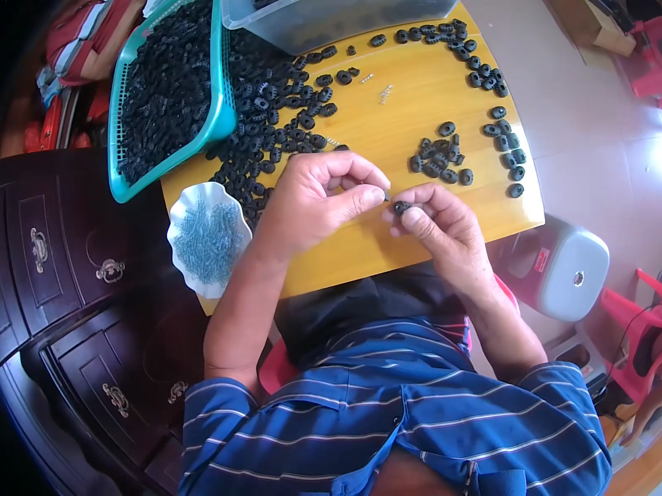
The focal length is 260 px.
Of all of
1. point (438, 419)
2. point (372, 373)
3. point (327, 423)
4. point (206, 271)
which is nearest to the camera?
point (438, 419)

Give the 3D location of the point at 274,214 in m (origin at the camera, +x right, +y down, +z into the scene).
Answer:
(-0.047, -0.027, 0.205)

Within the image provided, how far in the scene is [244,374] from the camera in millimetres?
321

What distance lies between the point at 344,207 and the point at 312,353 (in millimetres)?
343

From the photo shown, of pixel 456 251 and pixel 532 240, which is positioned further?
pixel 532 240

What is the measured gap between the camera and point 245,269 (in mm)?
235

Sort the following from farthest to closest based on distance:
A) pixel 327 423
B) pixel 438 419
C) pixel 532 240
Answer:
pixel 532 240 > pixel 327 423 > pixel 438 419

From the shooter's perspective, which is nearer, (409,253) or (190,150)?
(190,150)

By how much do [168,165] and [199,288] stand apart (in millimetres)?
221

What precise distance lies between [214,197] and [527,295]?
29.09 inches

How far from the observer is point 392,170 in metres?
0.31

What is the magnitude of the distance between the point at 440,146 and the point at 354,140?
4.27 inches

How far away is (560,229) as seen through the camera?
439mm

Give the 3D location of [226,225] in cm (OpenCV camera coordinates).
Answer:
(-15.7, -3.2, 35.9)

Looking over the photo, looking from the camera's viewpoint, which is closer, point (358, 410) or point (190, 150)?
point (358, 410)

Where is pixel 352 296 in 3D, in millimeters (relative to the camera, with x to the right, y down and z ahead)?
(34, 79, 409)

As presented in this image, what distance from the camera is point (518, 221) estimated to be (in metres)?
0.28

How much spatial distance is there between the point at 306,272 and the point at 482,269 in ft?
0.78

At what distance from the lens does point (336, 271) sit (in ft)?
1.17

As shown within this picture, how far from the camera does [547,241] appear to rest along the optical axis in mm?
470

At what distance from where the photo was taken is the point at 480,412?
0.588 feet

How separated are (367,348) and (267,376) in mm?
243

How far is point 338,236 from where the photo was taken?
1.138 feet
